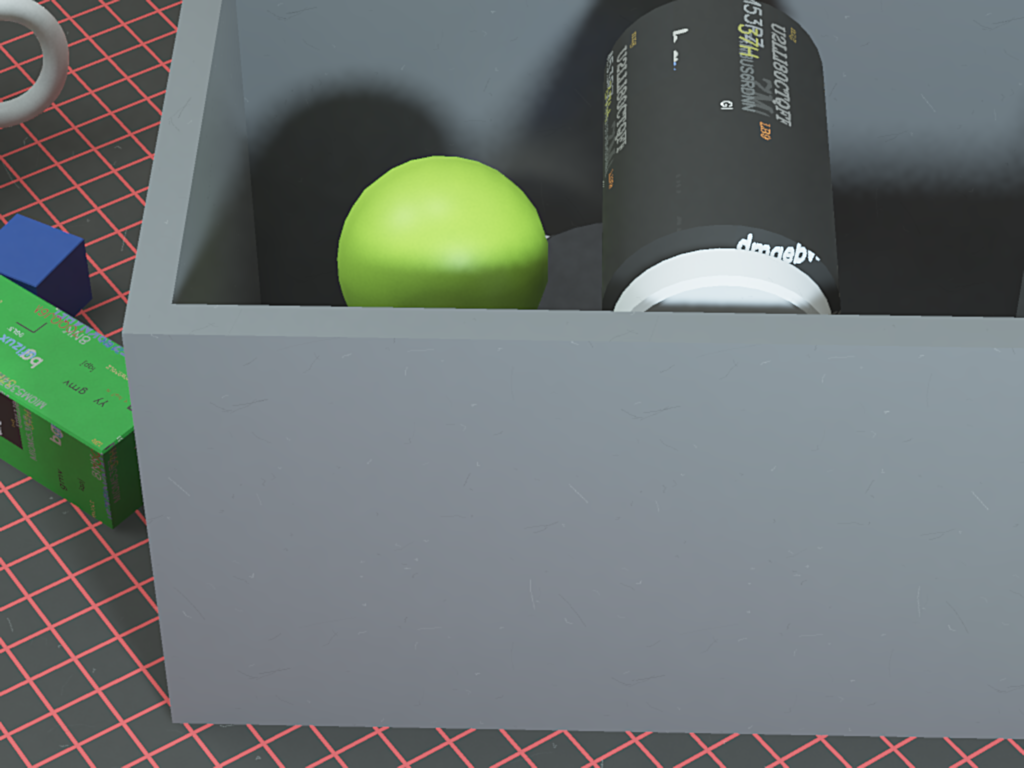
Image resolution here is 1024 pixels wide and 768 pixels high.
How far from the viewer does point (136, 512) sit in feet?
3.21

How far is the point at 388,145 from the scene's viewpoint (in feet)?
3.23

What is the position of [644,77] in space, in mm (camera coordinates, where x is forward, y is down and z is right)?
(874, -94, 41)

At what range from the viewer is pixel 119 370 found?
97.4 centimetres

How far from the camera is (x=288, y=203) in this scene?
1004 mm

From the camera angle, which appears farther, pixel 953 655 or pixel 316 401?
pixel 953 655

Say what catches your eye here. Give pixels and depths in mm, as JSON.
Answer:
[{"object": "jar", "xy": [717, 165], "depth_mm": 833}]

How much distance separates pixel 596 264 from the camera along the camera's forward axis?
35.95 inches

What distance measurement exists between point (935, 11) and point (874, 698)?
0.749 ft

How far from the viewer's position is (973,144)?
3.210ft

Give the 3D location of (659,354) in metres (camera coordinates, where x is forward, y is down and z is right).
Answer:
(0.794, -0.008, 0.041)

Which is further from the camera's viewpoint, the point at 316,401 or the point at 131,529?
the point at 131,529

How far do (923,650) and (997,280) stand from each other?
193mm

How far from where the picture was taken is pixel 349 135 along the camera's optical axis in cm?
98.2

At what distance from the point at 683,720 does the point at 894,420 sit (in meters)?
0.15

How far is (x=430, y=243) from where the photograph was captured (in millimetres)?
850

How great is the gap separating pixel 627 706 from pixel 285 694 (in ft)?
0.35

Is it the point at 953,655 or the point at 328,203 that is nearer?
the point at 953,655
